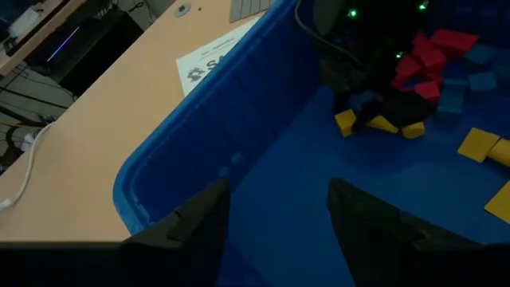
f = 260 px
<question>Which word, right or left, makes 'the yellow block at (480, 140) is not to the ___ of the gripper' false from the camera's view?</question>
<answer>Right</answer>
<question>With pixel x growing to the right, is the gripper's x-coordinate larger or smaller than the yellow block at (480, 140)'s in the camera image?</question>
<answer>Smaller</answer>
